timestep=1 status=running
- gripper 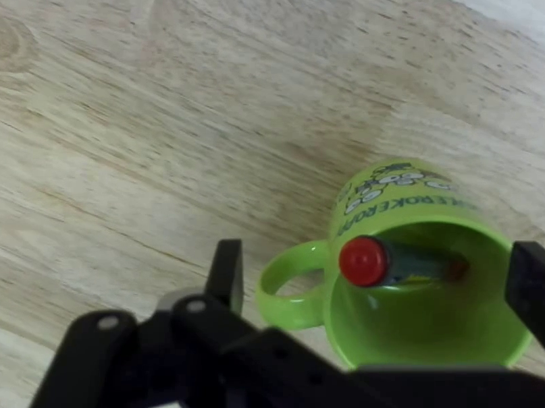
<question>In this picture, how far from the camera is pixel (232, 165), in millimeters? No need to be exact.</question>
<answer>289 mm</answer>
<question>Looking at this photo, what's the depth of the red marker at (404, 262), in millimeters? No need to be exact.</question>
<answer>184 mm</answer>
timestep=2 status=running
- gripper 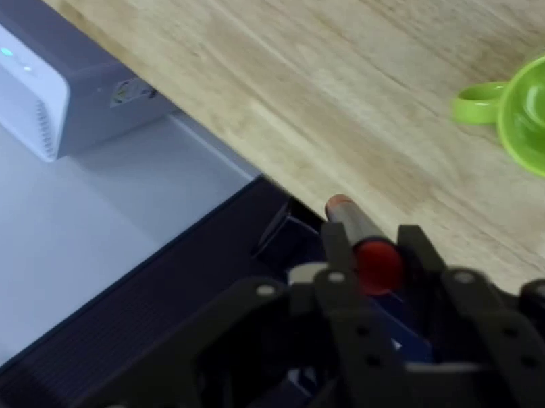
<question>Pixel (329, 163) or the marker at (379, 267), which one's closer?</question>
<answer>the marker at (379, 267)</answer>
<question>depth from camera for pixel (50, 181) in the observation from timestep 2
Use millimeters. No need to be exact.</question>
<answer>1109 mm</answer>
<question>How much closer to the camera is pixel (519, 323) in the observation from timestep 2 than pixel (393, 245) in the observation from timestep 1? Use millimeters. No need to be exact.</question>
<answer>79 mm</answer>
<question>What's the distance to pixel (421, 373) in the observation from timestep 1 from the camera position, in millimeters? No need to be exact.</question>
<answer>95 mm</answer>
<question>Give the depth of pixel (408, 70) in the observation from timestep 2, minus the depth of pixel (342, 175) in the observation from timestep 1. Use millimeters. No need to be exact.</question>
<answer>152 mm</answer>
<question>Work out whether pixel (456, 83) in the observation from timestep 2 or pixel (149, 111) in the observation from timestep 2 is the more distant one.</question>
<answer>pixel (149, 111) in the observation from timestep 2</answer>
